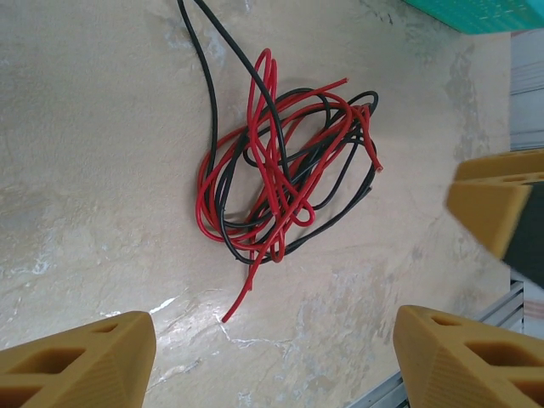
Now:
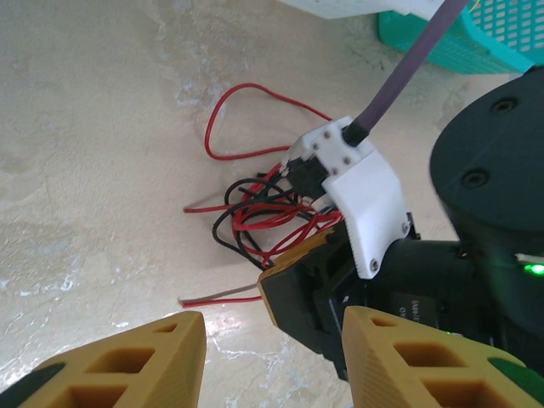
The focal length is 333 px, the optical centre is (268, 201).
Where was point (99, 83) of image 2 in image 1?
[68, 12]
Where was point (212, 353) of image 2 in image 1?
[221, 343]
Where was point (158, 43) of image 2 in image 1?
out of view
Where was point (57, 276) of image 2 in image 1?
[26, 257]
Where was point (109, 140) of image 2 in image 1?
[85, 86]
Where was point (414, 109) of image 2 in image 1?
[423, 70]
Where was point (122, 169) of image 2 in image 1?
[104, 123]
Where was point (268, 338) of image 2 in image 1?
[282, 323]
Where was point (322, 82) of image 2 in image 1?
[330, 32]
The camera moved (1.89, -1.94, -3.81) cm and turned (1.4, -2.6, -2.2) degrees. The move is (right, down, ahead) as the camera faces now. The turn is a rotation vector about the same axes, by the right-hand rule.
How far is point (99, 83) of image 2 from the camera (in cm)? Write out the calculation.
Match in image 1: (68, 12)
Lens distortion: small
With the camera's turn undone = (68, 12) rotated by (-1.4, 2.6, 2.2) degrees = (97, 20)
Disparity in y = 20 - 83 = -63 px
Pixels from centre = 20 - 201 = -181 px
Depth = (focal length * move down - pixels from centre * move ahead) / disparity = (333 * (-1.94) - (-181) * (-3.81)) / (-63) = (-646.02 - 689.61) / (-63) = -1335.63 / (-63) = 21.2 cm
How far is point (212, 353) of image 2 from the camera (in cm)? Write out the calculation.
Match in image 1: (221, 343)
Lens distortion: small
With the camera's turn undone = (221, 343) rotated by (-1.4, 2.6, 2.2) degrees = (230, 350)
Disparity in x = 230 - 212 = 18 px
Pixels from centre = 230 - 268 = -38 px
Depth = (focal length * move right - pixels from centre * move ahead) / disparity = (333 * 1.89 - (-38) * (-3.81)) / 18 = (629.37 - 144.78) / 18 = 484.59 / 18 = 26.9 cm
